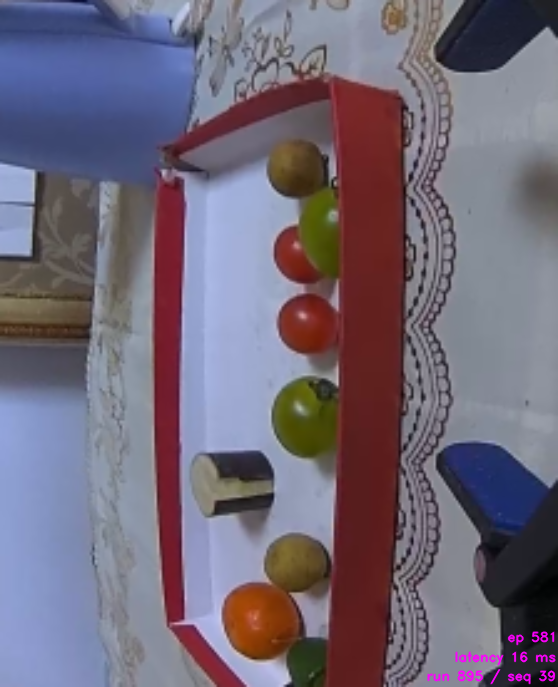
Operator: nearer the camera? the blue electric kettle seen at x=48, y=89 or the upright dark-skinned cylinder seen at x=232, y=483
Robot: upright dark-skinned cylinder
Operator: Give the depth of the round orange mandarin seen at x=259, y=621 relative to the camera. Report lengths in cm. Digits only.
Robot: 27.9
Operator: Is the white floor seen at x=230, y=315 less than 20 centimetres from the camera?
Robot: no
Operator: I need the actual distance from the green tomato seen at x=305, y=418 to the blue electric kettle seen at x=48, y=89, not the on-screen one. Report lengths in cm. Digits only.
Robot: 30.5
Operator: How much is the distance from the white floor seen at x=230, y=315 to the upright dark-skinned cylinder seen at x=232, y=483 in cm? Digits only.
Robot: 10.1
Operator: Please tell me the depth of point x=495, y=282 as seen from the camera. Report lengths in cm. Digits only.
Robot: 18.6
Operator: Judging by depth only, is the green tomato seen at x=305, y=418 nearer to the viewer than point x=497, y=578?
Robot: no
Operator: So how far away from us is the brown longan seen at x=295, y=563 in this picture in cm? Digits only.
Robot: 25.8
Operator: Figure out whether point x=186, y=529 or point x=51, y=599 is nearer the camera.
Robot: point x=186, y=529
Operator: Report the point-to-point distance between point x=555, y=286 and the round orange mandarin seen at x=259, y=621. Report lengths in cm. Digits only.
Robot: 21.6
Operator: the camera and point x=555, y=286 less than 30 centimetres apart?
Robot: yes
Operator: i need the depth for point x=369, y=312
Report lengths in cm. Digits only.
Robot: 21.2
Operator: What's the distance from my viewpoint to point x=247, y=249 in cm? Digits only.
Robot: 32.9
